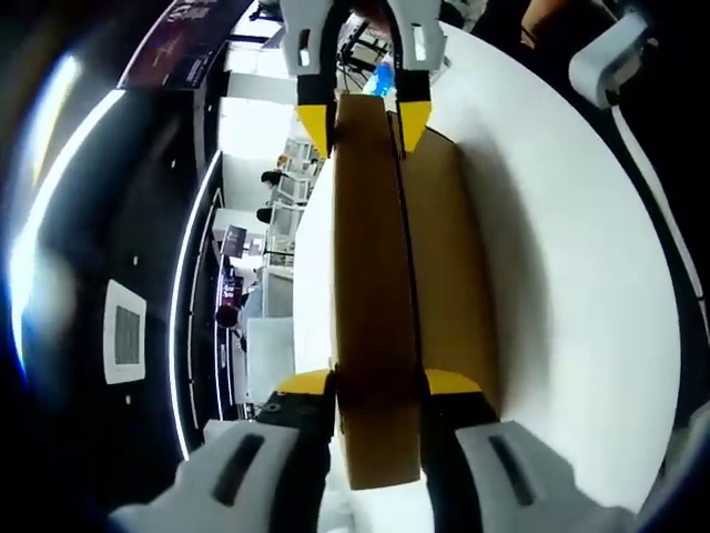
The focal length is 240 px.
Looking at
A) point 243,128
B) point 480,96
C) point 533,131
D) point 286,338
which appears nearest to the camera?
point 533,131

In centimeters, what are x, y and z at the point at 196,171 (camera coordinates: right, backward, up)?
(-352.0, -345.6, 194.7)

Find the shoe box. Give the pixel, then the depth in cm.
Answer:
(449, 267), 17.1 cm

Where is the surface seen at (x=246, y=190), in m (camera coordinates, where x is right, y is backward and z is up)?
(-3.132, -5.075, 1.953)

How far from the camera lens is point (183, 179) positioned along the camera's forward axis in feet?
9.70

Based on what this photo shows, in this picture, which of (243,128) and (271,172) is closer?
(271,172)

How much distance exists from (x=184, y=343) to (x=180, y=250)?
183.7 centimetres

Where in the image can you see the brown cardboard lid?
(375, 289)

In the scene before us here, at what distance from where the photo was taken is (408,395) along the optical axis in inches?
4.19

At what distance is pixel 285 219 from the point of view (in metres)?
2.90

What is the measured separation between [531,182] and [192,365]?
18.392ft

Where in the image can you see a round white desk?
[577, 289]

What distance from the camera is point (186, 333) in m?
3.52

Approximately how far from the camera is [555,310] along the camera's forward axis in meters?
0.13

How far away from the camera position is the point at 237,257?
322.5 cm

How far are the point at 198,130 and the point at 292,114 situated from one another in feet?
6.48

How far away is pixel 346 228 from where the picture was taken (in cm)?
13.3

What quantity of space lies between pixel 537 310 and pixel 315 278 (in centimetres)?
65.2

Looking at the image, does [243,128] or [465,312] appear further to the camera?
[243,128]

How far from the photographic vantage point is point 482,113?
7.65 inches
